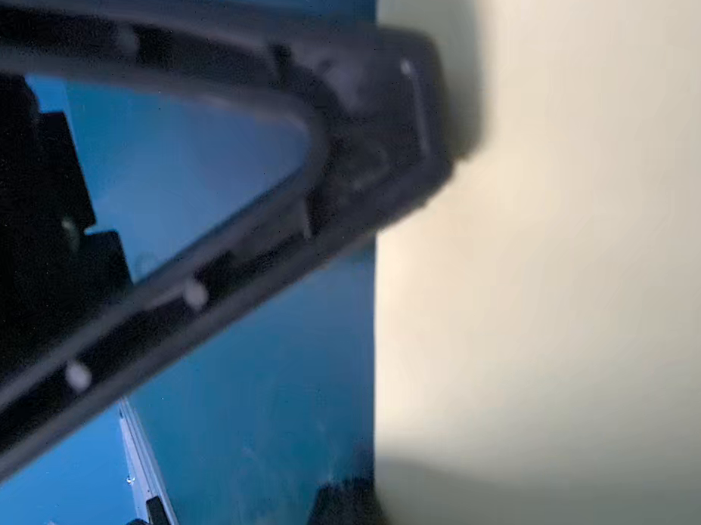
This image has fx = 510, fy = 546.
Find the distance between point (382, 486) and the camera.
=> Around 3.7 inches.
Estimate the distance that separates point (553, 489) and point (499, 389).
=> Around 0.5 inches.
Compute the depth of point (499, 389) in camera coordinates.
=> Around 2.8 inches.
